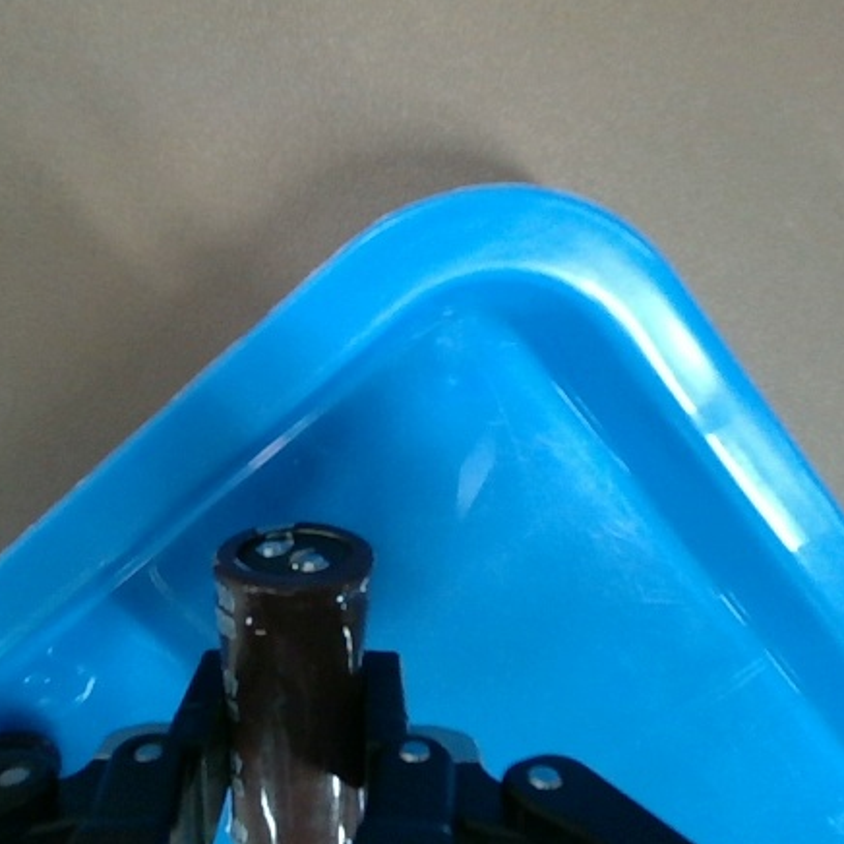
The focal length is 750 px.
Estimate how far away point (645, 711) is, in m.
0.175
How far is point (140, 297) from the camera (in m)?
0.149
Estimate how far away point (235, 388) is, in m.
0.118
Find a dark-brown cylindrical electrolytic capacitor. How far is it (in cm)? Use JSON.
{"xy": [291, 583], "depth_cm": 12.6}
